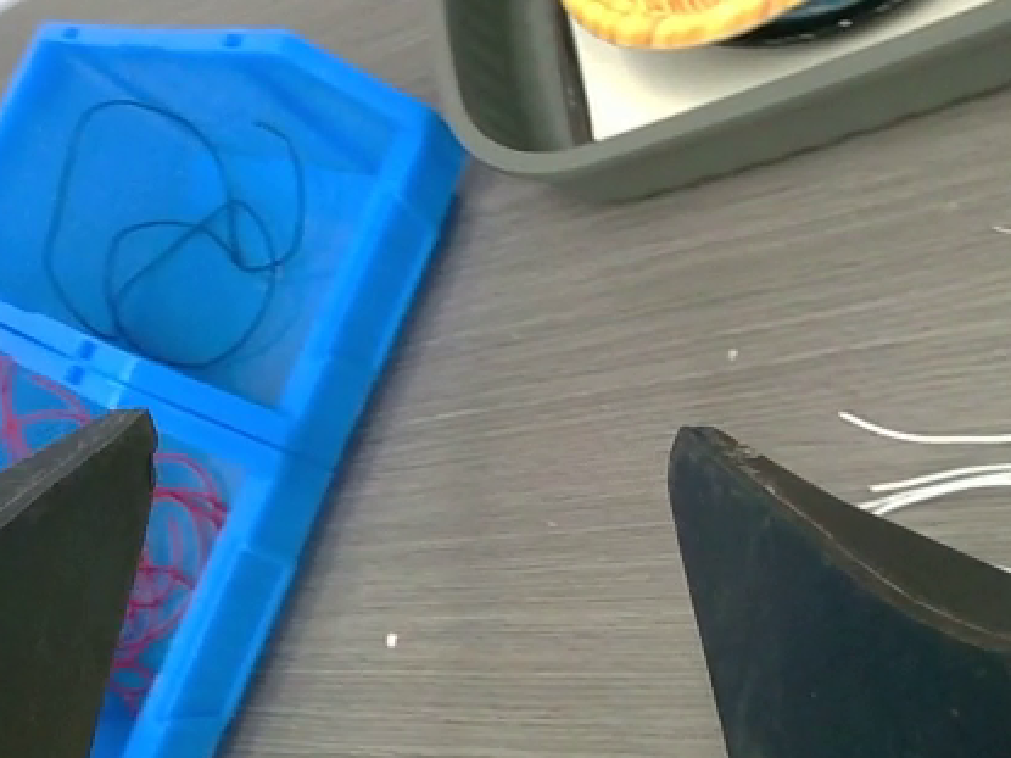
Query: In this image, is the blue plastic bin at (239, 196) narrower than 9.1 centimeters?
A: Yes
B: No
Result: B
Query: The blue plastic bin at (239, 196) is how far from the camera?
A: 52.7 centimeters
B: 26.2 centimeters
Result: A
